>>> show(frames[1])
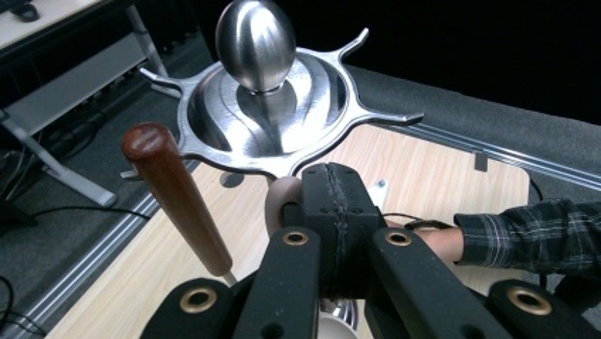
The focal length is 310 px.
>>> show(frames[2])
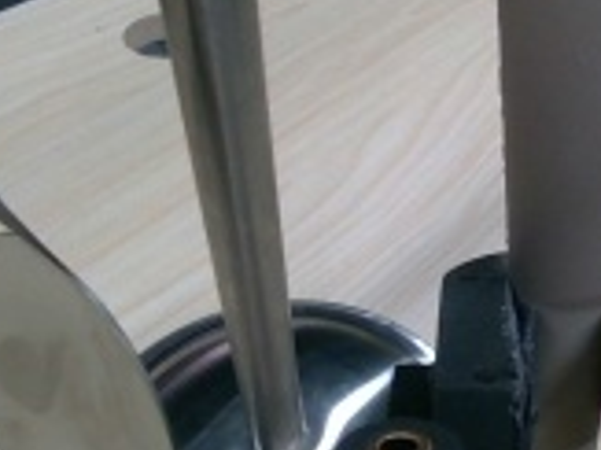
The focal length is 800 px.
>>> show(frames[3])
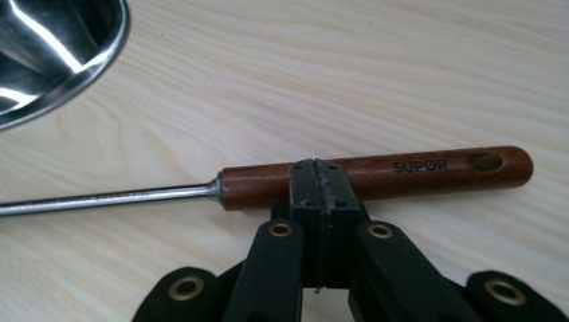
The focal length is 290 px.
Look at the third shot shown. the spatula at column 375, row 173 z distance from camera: 95 millimetres.
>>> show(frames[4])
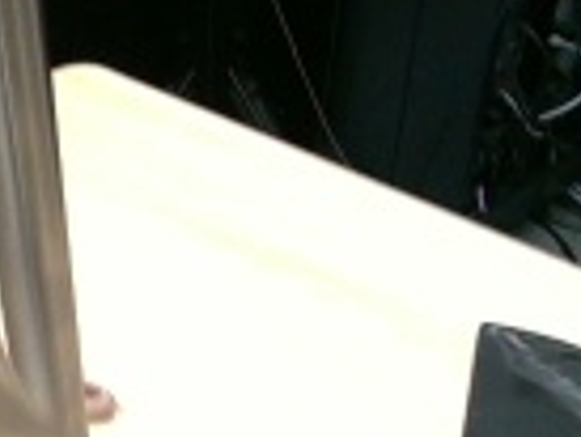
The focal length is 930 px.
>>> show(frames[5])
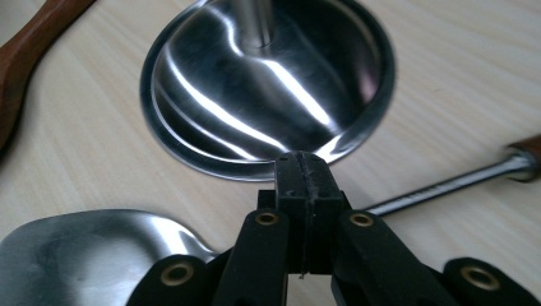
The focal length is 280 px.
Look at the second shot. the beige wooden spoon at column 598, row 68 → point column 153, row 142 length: 383 millimetres.
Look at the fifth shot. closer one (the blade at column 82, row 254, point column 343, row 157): The blade at column 82, row 254.
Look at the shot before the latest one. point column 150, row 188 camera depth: 568 millimetres.
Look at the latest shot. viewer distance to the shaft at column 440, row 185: 122 millimetres.
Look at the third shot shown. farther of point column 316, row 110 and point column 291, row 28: Point column 291, row 28.
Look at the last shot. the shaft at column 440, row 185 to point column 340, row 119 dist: 54 millimetres.
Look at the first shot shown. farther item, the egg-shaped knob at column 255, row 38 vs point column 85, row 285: Point column 85, row 285.
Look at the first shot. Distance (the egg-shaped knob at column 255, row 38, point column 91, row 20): 1189 millimetres.
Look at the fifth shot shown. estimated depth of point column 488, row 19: 162 millimetres.
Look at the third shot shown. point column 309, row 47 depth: 176 millimetres.
